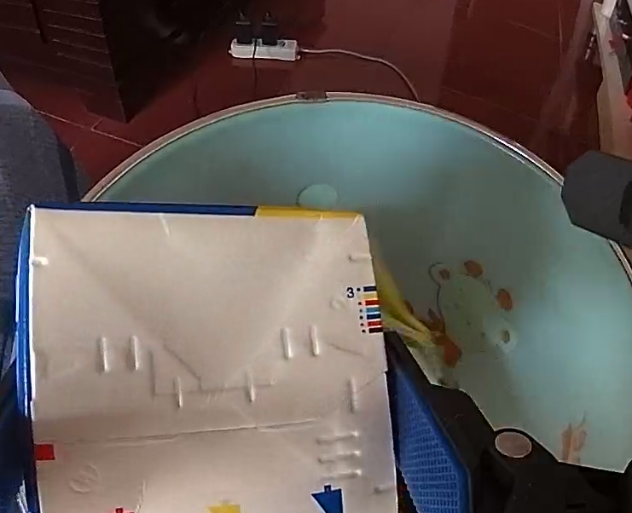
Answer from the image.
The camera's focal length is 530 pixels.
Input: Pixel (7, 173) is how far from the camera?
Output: About 0.168 metres.
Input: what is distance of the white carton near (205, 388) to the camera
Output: About 0.092 metres.
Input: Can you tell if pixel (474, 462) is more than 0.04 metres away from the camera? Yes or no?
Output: Yes.
